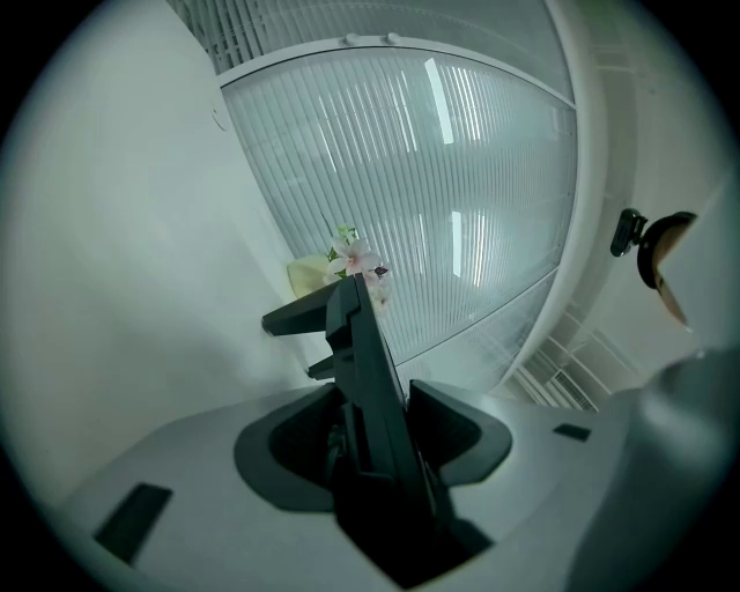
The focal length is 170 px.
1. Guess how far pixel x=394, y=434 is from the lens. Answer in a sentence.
In this image, the depth of pixel x=394, y=434 is roughly 6.8 cm.
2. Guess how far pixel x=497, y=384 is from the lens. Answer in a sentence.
In this image, the depth of pixel x=497, y=384 is roughly 209.7 cm.
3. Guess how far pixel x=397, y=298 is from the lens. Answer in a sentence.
In this image, the depth of pixel x=397, y=298 is roughly 58.1 cm.
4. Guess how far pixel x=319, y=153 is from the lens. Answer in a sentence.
In this image, the depth of pixel x=319, y=153 is roughly 29.8 cm.
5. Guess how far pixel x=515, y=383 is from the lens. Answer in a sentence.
In this image, the depth of pixel x=515, y=383 is roughly 204.0 cm.
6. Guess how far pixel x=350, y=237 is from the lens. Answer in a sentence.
In this image, the depth of pixel x=350, y=237 is roughly 26.7 cm.
